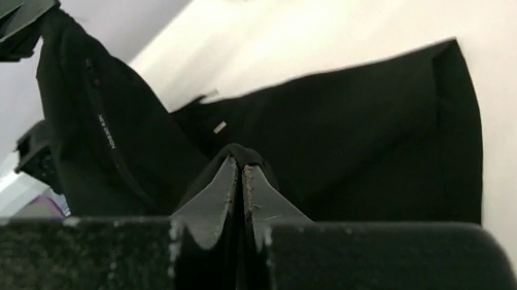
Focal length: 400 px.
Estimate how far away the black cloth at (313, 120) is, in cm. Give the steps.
Physical span ≈ 42.1 cm
Edge pixels: (44, 112), (480, 125)
Apparent span = √((480 - 44)² + (125 - 112)²) = 436 px
Distance from the camera = focal length × physical span / apparent span = 400 × 42.1 / 436 = 38.6 cm
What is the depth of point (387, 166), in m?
0.40
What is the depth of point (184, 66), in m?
0.73
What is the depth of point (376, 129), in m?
0.43
